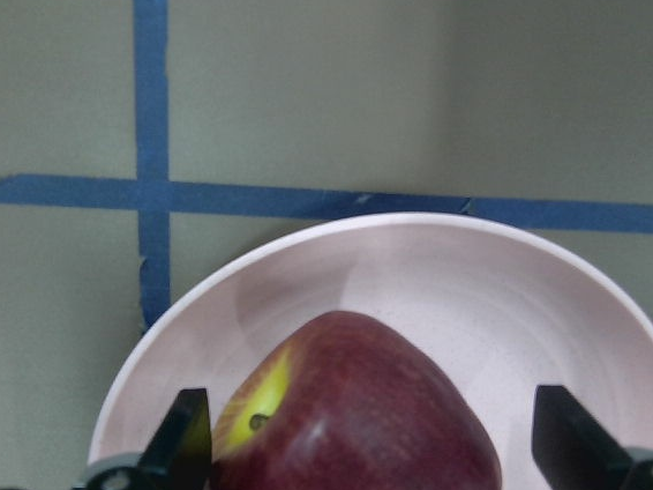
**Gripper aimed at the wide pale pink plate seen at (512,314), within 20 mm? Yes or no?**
No

